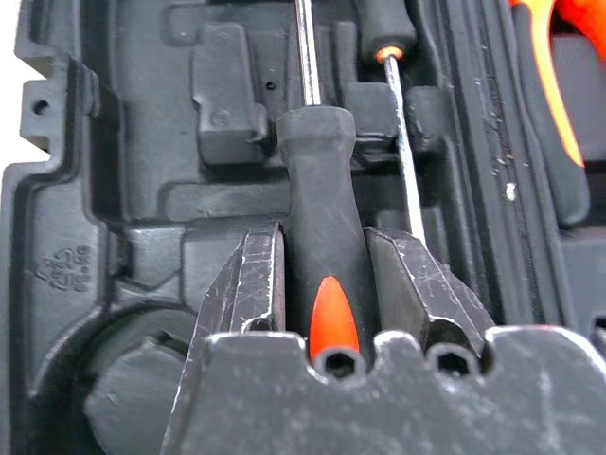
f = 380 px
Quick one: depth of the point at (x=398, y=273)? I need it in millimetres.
73

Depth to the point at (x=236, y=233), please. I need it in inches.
4

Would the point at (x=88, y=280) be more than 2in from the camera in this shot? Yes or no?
Yes.

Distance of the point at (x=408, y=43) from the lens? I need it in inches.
5

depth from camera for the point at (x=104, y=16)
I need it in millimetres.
136

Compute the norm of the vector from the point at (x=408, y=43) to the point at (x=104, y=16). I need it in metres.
0.11

